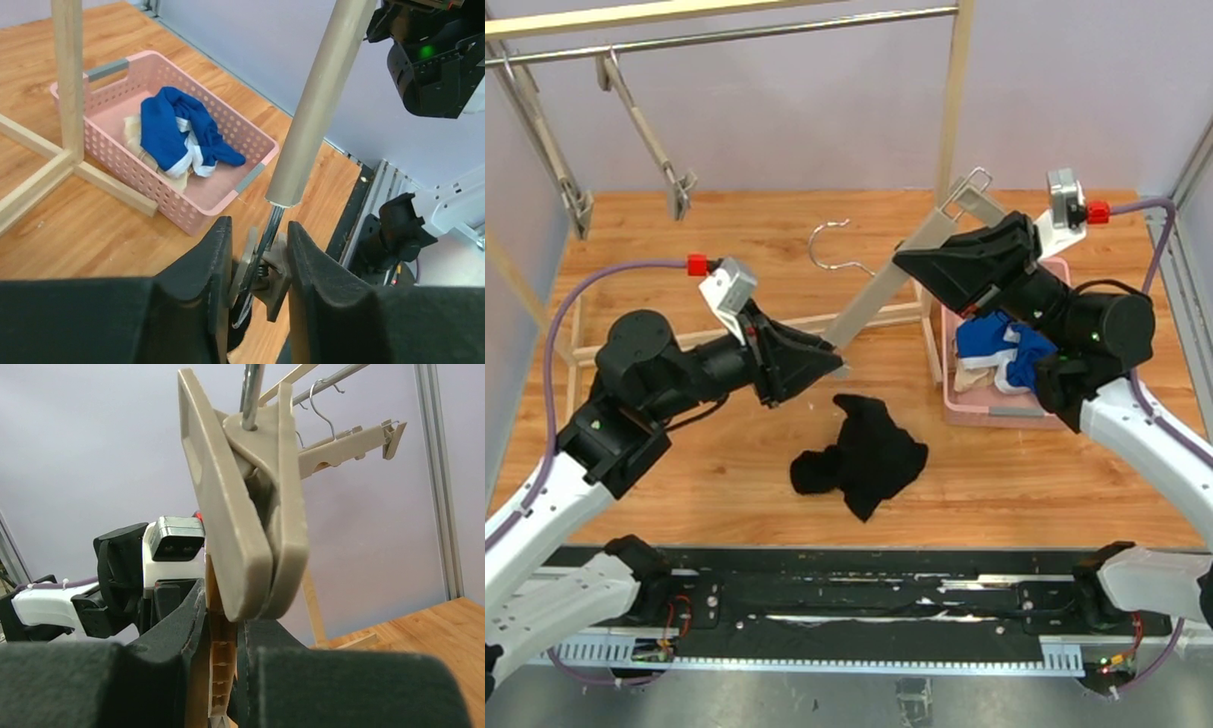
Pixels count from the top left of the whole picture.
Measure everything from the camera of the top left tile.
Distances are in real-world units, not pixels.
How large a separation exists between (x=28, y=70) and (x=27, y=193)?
0.930ft

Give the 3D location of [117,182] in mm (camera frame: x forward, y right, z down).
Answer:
(482, -179, 0)

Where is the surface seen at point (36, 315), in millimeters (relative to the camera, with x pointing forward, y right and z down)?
(34, -21, 13)

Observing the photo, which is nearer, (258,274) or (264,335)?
(258,274)

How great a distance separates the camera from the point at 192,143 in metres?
0.524

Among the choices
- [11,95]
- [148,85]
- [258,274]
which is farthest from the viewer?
[148,85]

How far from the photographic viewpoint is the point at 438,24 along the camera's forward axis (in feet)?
0.820

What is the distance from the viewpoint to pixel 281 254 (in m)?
0.126

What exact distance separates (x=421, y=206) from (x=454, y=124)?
1.090 ft

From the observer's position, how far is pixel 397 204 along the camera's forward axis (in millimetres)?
501

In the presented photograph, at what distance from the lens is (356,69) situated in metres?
0.725

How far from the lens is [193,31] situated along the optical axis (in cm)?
88.5

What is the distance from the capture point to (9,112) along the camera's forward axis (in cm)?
51.7

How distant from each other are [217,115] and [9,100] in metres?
0.324

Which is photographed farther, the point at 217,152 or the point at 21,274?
the point at 217,152

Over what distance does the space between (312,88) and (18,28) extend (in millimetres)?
726

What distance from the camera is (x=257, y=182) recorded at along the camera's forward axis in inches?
24.06
